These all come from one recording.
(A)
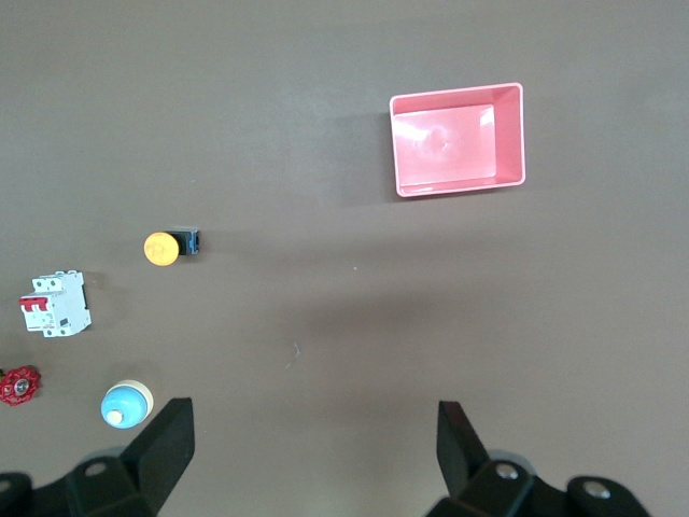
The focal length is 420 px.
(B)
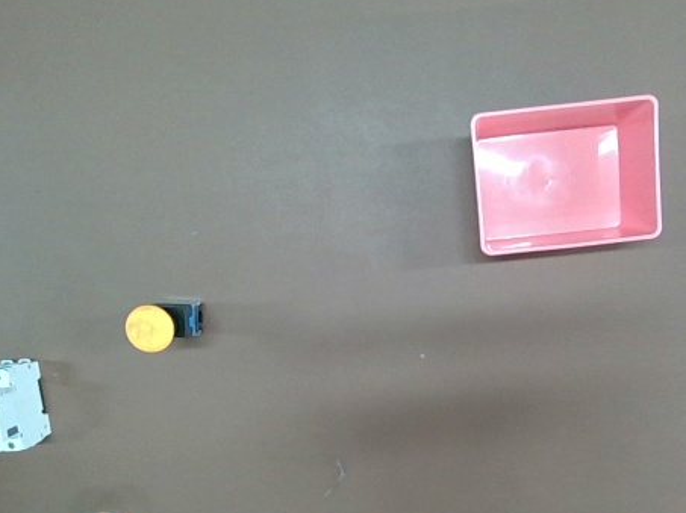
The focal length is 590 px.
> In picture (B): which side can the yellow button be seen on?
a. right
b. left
b
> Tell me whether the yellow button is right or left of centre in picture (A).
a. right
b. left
b
